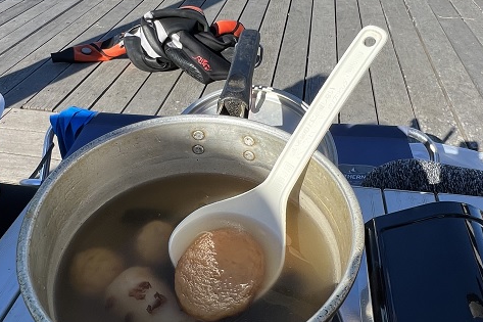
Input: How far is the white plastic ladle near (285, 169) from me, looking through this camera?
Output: The depth is 0.322 metres.
